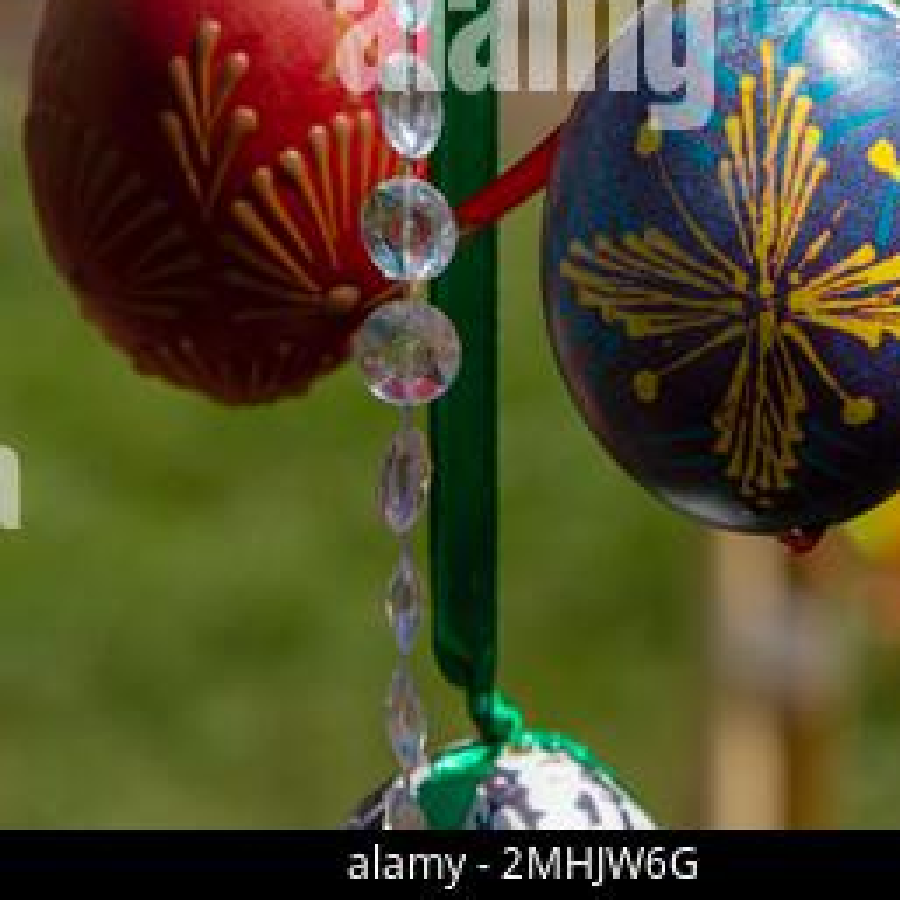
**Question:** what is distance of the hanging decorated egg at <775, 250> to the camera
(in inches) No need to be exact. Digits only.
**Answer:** 18

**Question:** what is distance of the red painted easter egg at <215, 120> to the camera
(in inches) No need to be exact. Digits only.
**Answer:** 19

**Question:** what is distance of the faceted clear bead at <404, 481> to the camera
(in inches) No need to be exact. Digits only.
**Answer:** 18

